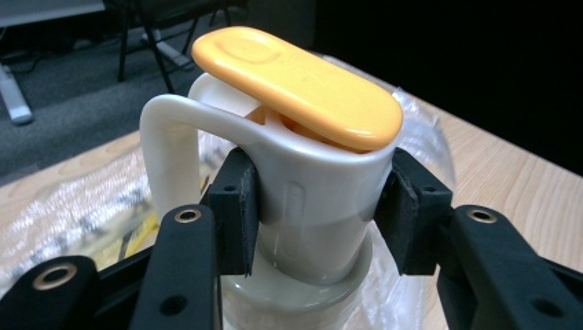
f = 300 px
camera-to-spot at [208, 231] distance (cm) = 7
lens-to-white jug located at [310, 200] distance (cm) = 8
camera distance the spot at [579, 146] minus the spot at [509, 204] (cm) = 29
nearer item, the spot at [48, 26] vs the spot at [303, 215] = spot at [303, 215]
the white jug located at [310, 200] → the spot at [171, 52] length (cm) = 185
